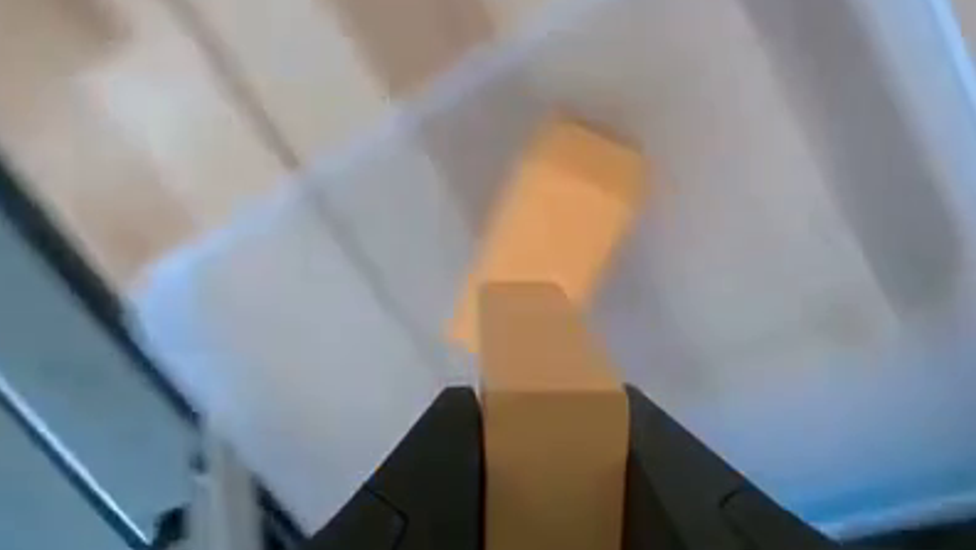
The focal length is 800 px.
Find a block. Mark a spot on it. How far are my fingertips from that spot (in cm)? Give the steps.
Where the fingertips would meet: at (515, 426), depth: about 10.9 cm
Block: at (553, 393), depth: about 8.2 cm
Ahead = object depth - fingertip depth = 8.2 - 10.9 = -2.7 cm
Right of the fingertips: about 0.1 cm
Down from the fingertips: about -0.8 cm
Straight-line distance = sqrt(ahead^2 + right^2 + down^2) = sqrt((-2.7)^2 + 0.1^2 + (-0.8)^2) = 2.8 cm
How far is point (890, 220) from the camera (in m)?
0.199
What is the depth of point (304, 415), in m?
0.299
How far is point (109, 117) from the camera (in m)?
0.257
